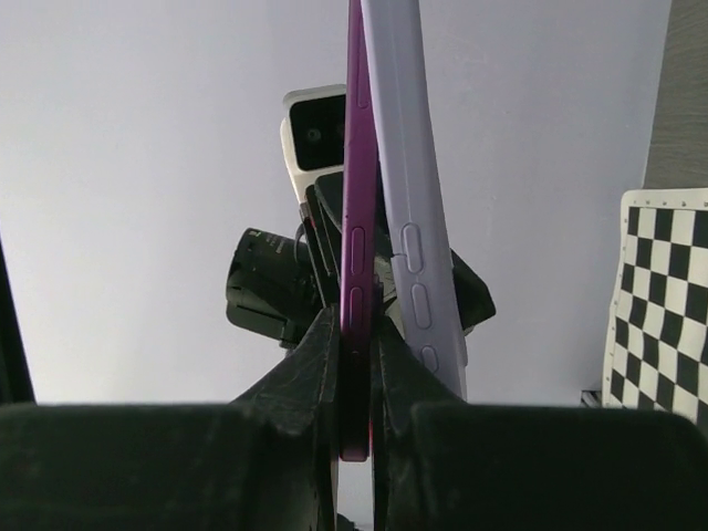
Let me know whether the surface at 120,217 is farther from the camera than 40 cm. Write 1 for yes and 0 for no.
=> 1
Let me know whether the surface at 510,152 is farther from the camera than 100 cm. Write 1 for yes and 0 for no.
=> 0
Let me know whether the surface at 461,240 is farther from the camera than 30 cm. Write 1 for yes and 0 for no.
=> 1
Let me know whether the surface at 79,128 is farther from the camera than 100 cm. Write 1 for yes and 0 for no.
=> 0
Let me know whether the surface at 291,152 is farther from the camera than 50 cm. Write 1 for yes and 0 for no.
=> 0
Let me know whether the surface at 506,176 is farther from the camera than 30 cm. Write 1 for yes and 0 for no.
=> 1
